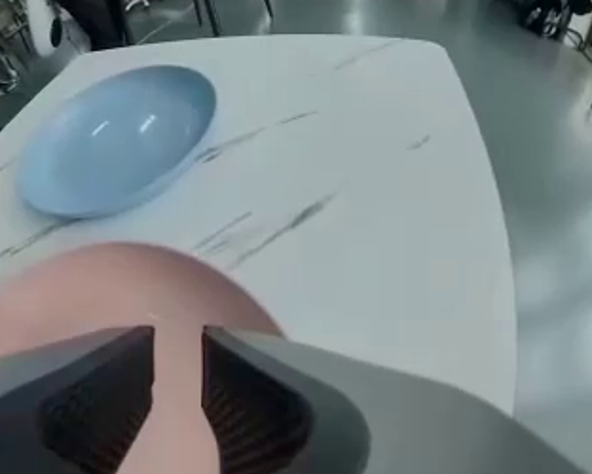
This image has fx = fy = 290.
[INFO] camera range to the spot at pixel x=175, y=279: 18.8 cm
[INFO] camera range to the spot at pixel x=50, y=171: 24.5 cm
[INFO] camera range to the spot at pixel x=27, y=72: 201.2 cm
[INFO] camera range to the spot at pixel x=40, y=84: 182.3 cm
